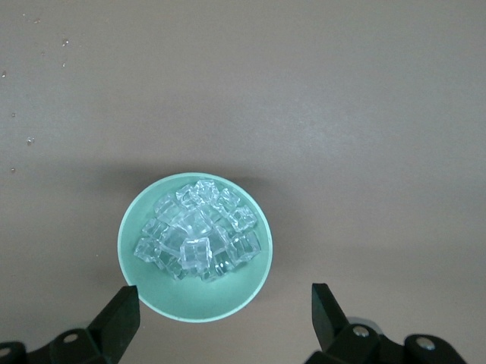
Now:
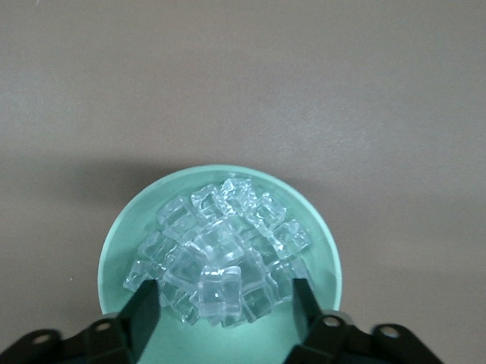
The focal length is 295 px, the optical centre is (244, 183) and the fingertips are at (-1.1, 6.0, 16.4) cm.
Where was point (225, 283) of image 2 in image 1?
[198, 246]
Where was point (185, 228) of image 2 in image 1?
[173, 215]
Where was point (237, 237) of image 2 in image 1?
[207, 219]
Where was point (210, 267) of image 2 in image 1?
[189, 238]
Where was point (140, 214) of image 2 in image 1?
[142, 207]
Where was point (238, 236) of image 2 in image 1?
[208, 218]
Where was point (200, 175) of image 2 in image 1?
[181, 179]
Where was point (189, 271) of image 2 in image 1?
[176, 243]
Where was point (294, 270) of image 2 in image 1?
[248, 240]
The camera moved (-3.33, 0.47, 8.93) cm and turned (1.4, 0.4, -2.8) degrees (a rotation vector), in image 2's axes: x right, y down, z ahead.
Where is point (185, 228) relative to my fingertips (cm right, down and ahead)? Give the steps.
In image 1: (173, 215)
Lens distortion: small
Corrected for the turn = (173, 215) rotated by (-1.4, -0.4, 2.8) degrees = (169, 219)
Parallax in x = 169 - 185 = -16 px
Pixels from centre = 169 - 244 = -75 px
Depth = (focal length · move right - pixels from centre · move ahead) / parallax = (295 · (-3.33) - (-75) · 8.93) / (-16) = (-982.35 - (-669.75)) / (-16) = -312.6 / (-16) = 19.5 cm
Right of the camera = (x - centre x) · depth / focal length = (185 - 244) · 19.5 / 295 = -3.9 cm
Down from the camera = (y - centre y) · depth / focal length = (228 - 183) · 19.5 / 295 = 3.0 cm
Offset = (right, down, depth) - fingertips = (-3.9, 3.0, 19.5) - (-1.1, 6.0, 16.4) = (-2.8, -3.0, 3.1) cm
Between the fingers? no
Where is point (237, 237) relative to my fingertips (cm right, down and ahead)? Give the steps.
In image 1: (207, 219)
Lens distortion: small
Corrected for the turn = (207, 219) rotated by (-1.4, -0.4, 2.8) degrees = (203, 224)
Parallax in x = 203 - 237 = -34 px
Pixels from centre = 203 - 244 = -41 px
Depth = (focal length · move right - pixels from centre · move ahead) / parallax = (295 · (-3.33) - (-41) · 8.93) / (-34) = (-982.35 - (-366.13)) / (-34) = -616.22 / (-34) = 18.1 cm
Right of the camera = (x - centre x) · depth / focal length = (237 - 244) · 18.1 / 295 = -0.4 cm
Down from the camera = (y - centre y) · depth / focal length = (237 - 183) · 18.1 / 295 = 3.3 cm
Offset = (right, down, depth) - fingertips = (-0.4, 3.3, 18.1) - (-1.1, 6.0, 16.4) = (0.7, -2.7, 1.7) cm
Between the fingers? no
